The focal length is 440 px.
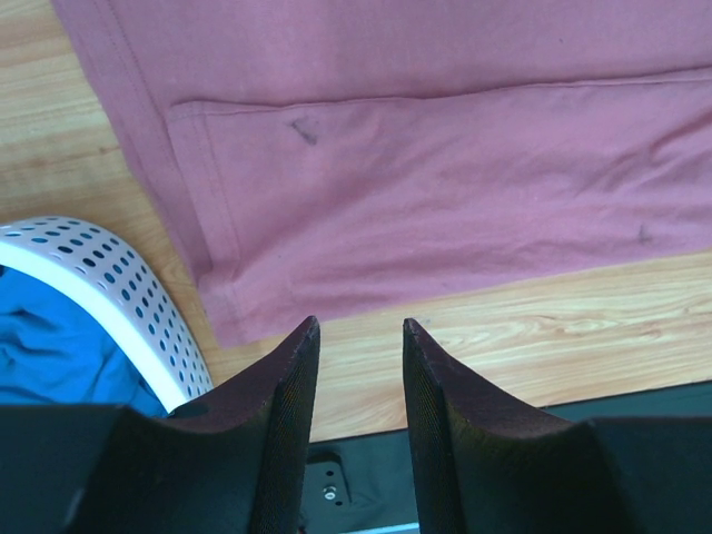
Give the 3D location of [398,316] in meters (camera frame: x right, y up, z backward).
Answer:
(0.024, -0.032, -0.302)

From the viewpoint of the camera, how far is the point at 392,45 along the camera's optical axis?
22.3 centimetres

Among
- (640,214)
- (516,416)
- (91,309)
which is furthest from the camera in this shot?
(640,214)

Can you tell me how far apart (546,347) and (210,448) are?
0.320m

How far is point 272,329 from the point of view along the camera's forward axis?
292mm

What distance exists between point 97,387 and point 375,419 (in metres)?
0.198

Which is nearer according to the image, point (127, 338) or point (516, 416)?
point (516, 416)

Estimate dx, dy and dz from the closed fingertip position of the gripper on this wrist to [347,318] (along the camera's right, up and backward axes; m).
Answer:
(-0.010, -0.013, -0.152)

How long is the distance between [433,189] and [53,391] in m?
0.268

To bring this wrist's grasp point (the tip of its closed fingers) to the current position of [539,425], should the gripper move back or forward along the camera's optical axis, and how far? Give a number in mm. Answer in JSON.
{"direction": "back", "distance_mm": 83}

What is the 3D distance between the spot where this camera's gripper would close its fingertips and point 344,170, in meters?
0.130

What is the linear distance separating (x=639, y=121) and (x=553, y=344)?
160mm

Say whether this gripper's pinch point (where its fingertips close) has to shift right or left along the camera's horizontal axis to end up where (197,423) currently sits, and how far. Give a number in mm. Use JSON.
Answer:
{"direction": "left", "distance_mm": 24}

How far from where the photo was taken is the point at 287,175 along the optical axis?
0.252 meters

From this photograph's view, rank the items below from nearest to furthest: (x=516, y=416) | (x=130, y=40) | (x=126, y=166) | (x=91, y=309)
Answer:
1. (x=516, y=416)
2. (x=91, y=309)
3. (x=130, y=40)
4. (x=126, y=166)

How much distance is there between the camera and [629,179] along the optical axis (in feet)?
0.864

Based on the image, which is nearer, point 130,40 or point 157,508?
point 157,508

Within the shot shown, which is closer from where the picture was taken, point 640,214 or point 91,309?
point 91,309

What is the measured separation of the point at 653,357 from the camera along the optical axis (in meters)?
0.333

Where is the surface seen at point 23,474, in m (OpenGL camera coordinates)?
(-0.024, -0.014, -0.030)

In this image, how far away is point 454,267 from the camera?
28.7cm

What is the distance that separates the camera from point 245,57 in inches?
8.76

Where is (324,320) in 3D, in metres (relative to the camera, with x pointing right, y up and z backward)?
(-0.027, -0.035, -0.300)

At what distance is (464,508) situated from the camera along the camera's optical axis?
63 millimetres

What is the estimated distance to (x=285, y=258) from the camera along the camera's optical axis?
10.81 inches

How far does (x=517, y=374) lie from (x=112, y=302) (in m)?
0.278

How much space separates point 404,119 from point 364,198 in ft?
0.167
